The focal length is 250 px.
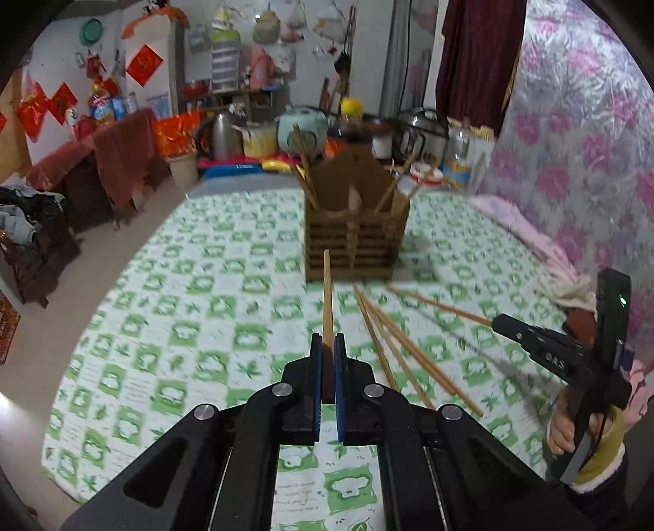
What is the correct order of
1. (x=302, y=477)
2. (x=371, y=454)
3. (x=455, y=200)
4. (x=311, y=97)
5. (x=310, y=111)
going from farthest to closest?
(x=311, y=97) → (x=310, y=111) → (x=455, y=200) → (x=371, y=454) → (x=302, y=477)

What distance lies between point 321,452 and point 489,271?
0.457 metres

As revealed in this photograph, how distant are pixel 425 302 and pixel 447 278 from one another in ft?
0.286

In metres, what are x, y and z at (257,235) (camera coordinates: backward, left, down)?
(-0.482, 0.141, -0.086)

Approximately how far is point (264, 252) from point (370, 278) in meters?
0.192

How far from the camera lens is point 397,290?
0.389 m

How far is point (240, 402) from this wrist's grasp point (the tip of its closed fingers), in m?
0.166

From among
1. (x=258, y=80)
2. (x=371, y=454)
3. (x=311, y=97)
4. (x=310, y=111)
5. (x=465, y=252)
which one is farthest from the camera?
(x=311, y=97)

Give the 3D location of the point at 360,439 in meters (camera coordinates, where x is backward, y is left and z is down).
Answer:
(-0.065, -0.010, 0.049)

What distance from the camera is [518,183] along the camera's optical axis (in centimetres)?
60.9

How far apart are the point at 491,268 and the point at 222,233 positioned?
57.1 cm

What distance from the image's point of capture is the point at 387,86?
1766 mm

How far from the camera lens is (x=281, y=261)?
1.382 feet

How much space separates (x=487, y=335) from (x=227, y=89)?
7.649 feet

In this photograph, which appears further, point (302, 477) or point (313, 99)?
point (313, 99)

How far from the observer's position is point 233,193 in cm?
67.0

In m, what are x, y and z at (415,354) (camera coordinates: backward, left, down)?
(-0.293, -0.109, 0.096)

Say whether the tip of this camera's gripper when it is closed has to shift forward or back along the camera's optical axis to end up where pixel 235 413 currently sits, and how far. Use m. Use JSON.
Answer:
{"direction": "back", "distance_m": 0.060}

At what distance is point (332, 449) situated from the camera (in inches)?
7.93

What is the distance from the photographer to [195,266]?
1.303 feet

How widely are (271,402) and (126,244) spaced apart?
1.744 meters

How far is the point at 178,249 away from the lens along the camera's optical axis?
0.433m

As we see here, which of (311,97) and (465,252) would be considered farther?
(311,97)

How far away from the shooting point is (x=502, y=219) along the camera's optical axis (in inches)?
23.84

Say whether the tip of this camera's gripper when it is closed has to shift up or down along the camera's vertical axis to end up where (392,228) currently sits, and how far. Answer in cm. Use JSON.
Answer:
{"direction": "up", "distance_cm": 10.7}

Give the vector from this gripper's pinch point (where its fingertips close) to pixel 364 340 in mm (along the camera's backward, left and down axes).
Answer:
(-180, -46, 45)

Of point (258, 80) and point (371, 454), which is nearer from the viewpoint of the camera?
point (371, 454)
